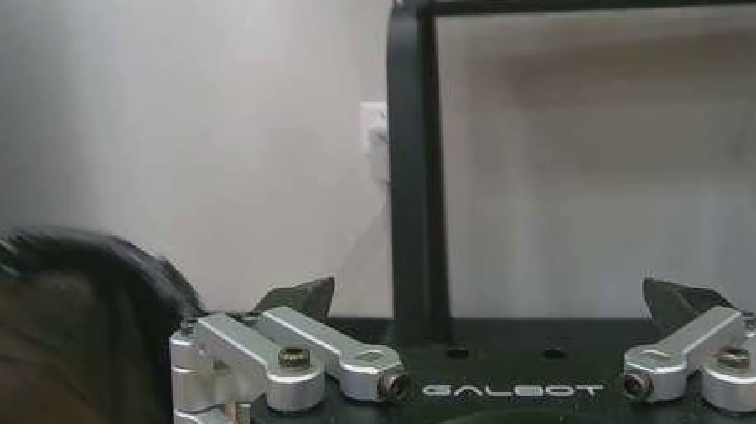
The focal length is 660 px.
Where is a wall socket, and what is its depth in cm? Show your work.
Position in the image: (374, 111)
Edge pixels: (372, 101), (377, 181)
Apparent span = sqrt((377 - 372)**2 + (181 - 101)**2) = 80 px
Real span ~ 12.9 cm
Distance = focal length * real span / apparent span = 660 * 12.9 / 80 = 106.4 cm
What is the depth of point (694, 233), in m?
1.026
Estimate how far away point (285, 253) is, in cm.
113.5
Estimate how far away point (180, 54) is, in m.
1.088
